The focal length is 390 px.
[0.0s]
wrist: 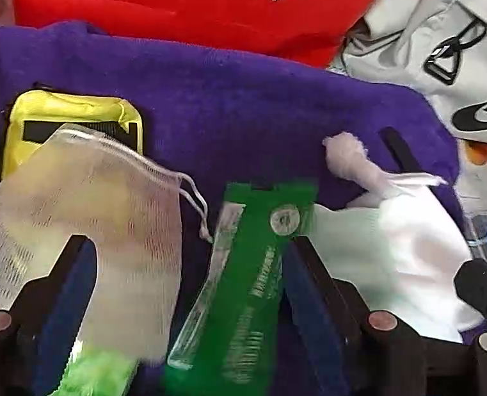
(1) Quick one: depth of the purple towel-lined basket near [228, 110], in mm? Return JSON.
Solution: {"estimate_mm": 252}
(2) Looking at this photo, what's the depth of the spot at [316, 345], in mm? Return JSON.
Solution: {"estimate_mm": 89}
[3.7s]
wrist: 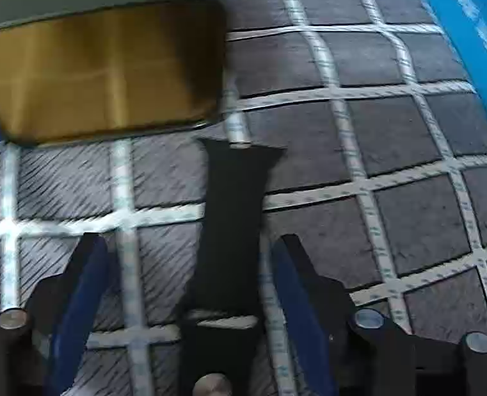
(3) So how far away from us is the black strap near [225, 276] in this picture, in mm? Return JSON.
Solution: {"estimate_mm": 122}
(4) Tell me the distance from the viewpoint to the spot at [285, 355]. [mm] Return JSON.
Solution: {"estimate_mm": 116}
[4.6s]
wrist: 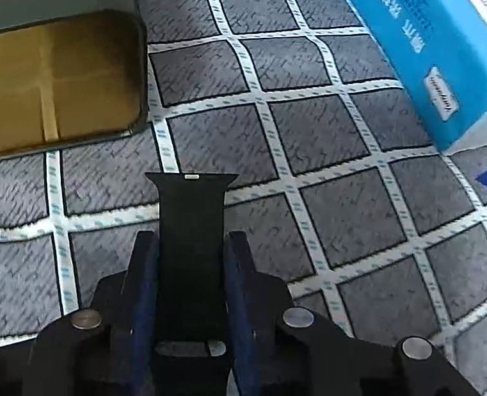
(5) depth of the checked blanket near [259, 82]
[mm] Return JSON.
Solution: {"estimate_mm": 165}
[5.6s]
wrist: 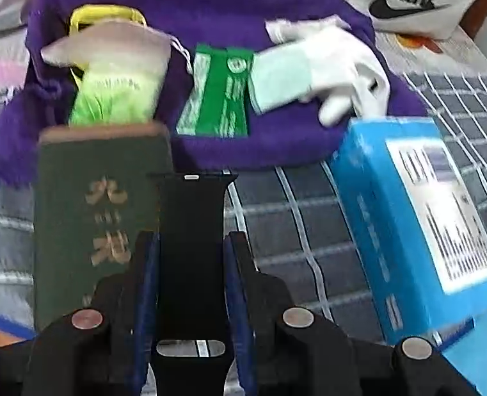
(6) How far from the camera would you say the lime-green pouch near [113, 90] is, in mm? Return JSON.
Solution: {"estimate_mm": 256}
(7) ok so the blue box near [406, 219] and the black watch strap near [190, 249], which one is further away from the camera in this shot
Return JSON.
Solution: {"estimate": "blue box"}
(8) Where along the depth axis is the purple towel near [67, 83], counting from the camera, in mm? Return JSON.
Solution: {"estimate_mm": 275}
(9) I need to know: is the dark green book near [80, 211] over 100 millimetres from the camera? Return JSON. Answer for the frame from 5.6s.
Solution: {"estimate": true}
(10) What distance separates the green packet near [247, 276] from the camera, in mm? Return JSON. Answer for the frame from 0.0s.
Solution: {"estimate_mm": 210}
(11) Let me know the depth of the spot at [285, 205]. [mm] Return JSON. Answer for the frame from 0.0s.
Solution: {"estimate_mm": 233}
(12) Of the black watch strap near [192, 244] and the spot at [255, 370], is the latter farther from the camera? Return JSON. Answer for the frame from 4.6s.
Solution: {"estimate": false}
